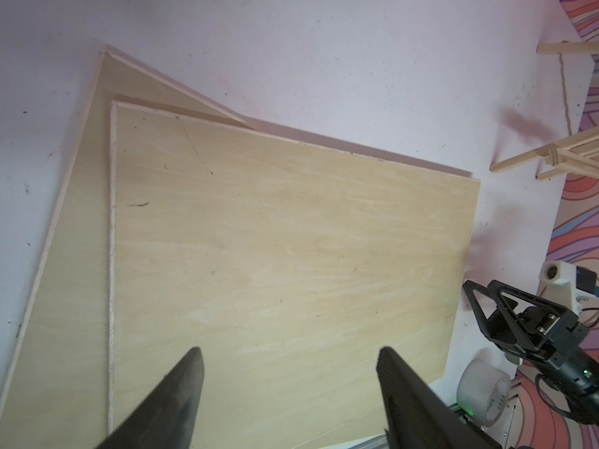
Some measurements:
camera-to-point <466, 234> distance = 15 inches
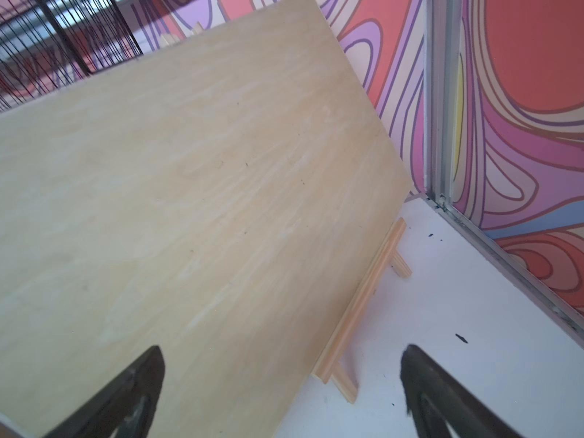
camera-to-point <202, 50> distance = 9 inches
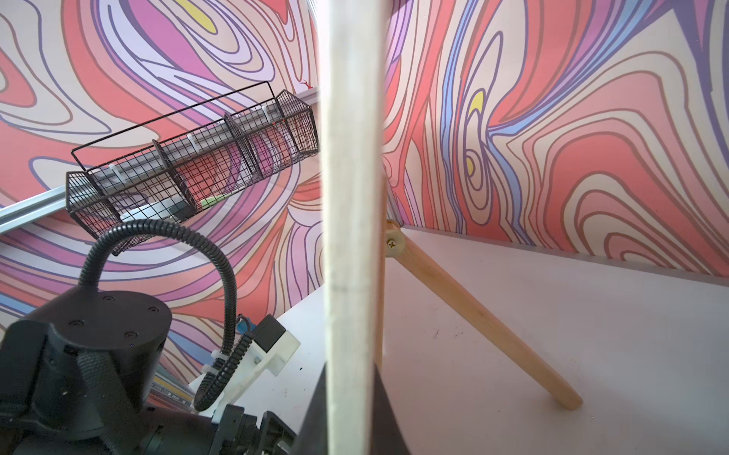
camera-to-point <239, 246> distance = 23 inches
